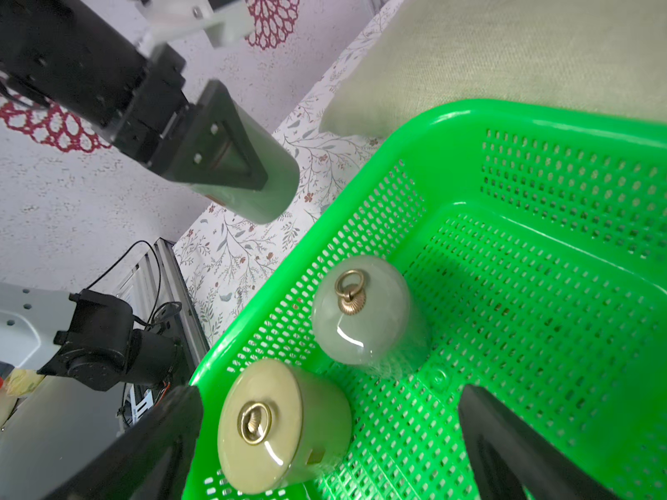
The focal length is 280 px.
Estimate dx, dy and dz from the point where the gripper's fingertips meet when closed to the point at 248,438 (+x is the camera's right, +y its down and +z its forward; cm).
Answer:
(-5.9, 7.3, 10.0)

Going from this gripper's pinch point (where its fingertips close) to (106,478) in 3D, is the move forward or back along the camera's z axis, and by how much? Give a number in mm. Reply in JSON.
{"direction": "back", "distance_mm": 38}

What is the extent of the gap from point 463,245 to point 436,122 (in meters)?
0.116

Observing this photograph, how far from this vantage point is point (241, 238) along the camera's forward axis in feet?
1.577

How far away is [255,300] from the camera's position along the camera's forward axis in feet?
0.838

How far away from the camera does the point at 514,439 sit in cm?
7.2

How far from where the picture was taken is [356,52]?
581 millimetres

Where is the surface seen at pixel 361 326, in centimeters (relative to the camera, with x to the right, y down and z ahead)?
(2.0, 5.1, 20.0)

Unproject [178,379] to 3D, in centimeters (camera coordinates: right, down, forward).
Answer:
(-21.2, 16.5, 38.2)

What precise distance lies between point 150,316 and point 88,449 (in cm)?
19.6

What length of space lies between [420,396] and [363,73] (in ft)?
1.083

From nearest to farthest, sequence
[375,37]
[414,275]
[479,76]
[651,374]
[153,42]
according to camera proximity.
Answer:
[153,42] < [651,374] < [479,76] < [414,275] < [375,37]

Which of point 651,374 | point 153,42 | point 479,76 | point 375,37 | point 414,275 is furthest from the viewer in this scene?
point 375,37

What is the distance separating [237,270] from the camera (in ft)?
1.475

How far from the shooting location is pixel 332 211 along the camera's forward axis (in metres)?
0.262

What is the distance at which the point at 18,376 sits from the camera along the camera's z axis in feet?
1.958

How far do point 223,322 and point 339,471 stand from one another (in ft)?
0.810

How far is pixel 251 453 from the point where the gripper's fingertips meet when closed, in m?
0.142

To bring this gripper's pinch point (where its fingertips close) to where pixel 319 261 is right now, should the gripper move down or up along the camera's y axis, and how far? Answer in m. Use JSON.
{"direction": "up", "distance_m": 0.040}

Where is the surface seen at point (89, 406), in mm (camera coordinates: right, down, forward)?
(-417, 250, 477)

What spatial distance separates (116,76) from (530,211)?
0.323 m

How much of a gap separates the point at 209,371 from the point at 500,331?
25.2 cm

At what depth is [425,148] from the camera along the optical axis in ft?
0.899

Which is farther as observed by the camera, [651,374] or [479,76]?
[479,76]

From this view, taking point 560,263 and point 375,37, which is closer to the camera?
point 560,263

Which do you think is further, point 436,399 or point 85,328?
point 85,328

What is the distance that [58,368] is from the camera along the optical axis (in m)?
0.301
